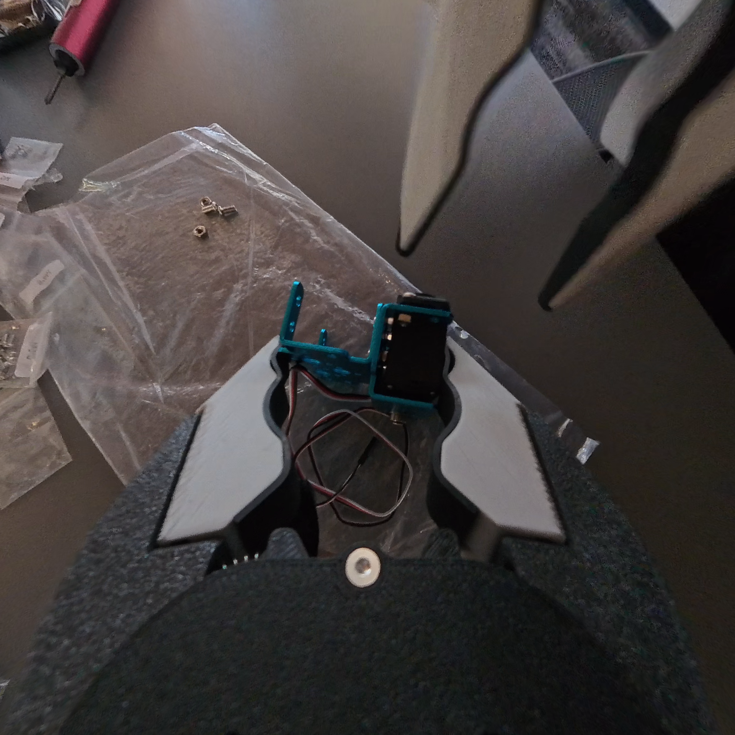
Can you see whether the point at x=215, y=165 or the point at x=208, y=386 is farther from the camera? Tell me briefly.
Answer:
It's the point at x=215, y=165.
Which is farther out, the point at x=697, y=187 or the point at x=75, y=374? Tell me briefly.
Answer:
The point at x=75, y=374 is deeper.
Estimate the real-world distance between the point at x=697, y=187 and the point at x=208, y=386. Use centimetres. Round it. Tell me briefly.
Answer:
19 cm
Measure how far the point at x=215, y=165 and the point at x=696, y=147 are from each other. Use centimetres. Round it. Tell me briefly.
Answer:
Somewhere around 23 cm.
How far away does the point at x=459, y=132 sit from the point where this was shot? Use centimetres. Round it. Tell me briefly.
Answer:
Close to 7 cm.
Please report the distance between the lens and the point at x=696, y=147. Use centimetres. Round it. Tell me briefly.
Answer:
Somewhere near 7 cm.
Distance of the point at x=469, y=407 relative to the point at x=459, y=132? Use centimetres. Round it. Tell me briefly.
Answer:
I'd say 7 cm.
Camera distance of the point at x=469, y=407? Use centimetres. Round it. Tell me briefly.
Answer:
Around 9 cm.
